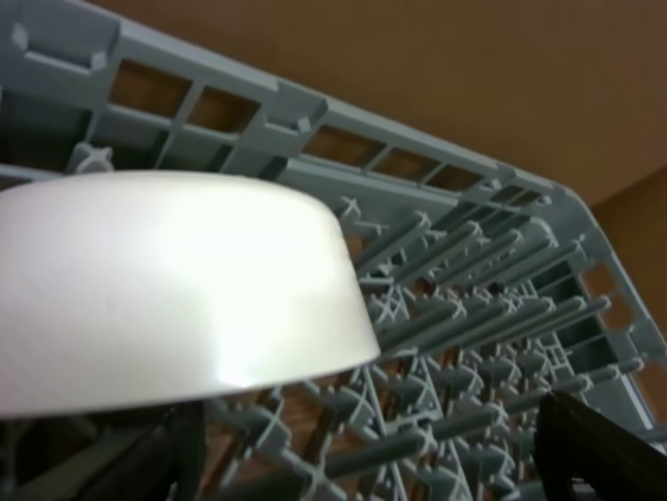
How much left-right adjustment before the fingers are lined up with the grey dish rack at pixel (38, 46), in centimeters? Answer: left 11.7 cm
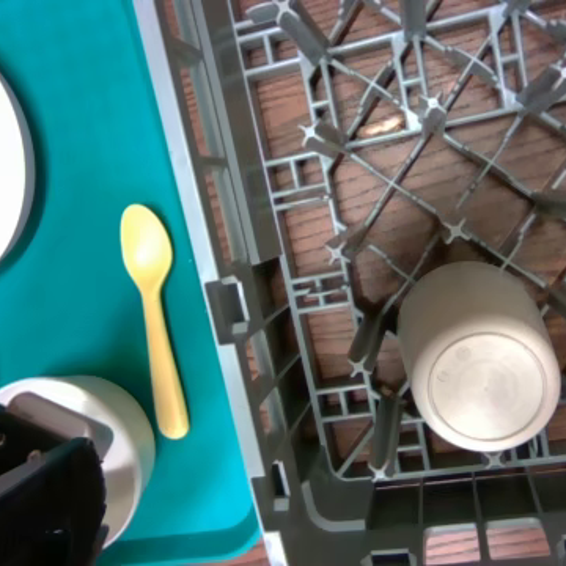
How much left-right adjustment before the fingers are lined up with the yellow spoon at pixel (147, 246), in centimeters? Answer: left 12.6 cm
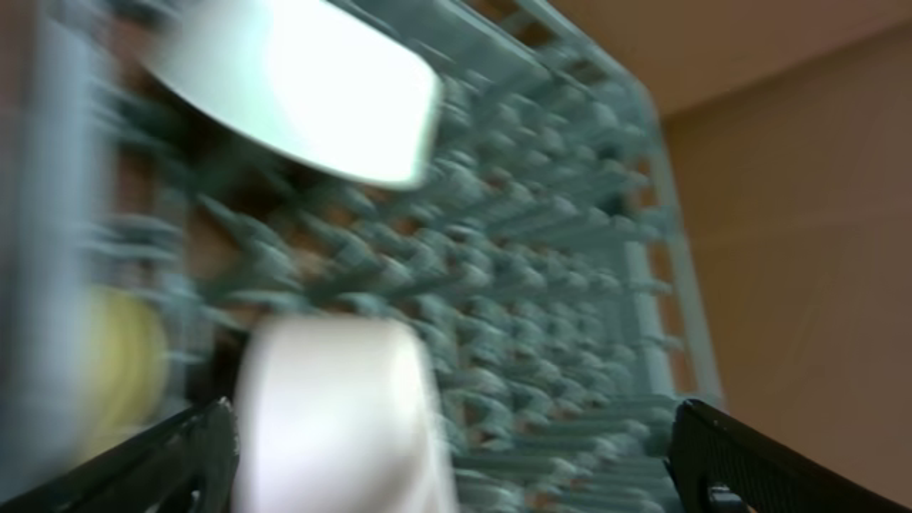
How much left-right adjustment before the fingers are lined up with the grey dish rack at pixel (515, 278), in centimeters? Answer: right 5.1 cm
